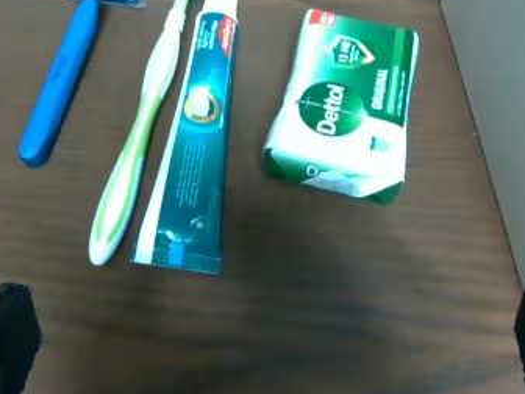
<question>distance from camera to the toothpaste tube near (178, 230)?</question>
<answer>About 19.9 centimeters.</answer>
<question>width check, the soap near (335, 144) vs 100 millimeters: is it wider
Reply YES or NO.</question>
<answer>NO.</answer>
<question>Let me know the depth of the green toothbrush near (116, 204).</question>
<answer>About 20.4 centimeters.</answer>
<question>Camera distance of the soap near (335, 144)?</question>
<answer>About 20.3 centimeters.</answer>
